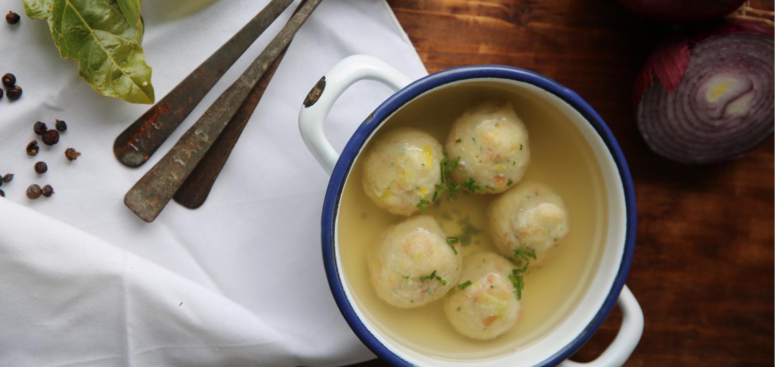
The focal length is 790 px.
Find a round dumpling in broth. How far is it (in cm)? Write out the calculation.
Pixel: (414, 263)
Edge pixels: (374, 289), (459, 244)
Apparent size = sqrt((459 - 374)**2 + (289 - 244)**2) = 96 px
Actual size ~ 5.1 cm
Distance = focal length * actual size / apparent size = 790 * 5.1 / 96 = 42.0 cm
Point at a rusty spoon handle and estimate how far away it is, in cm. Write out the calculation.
Pixel: (222, 147)
Edge pixels: (184, 206), (288, 43)
Apparent size = sqrt((288 - 184)**2 + (206 - 43)**2) = 193 px
Actual size ~ 11.1 cm
Distance = focal length * actual size / apparent size = 790 * 11.1 / 193 = 45.4 cm
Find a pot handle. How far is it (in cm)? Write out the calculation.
Pixel: (333, 93)
Edge pixels: (304, 143), (376, 58)
Apparent size = sqrt((376 - 304)**2 + (143 - 58)**2) = 111 px
Actual size ~ 5.4 cm
Distance = focal length * actual size / apparent size = 790 * 5.4 / 111 = 38.4 cm
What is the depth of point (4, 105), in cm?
43.9
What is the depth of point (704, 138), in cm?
47.2
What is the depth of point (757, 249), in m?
0.492
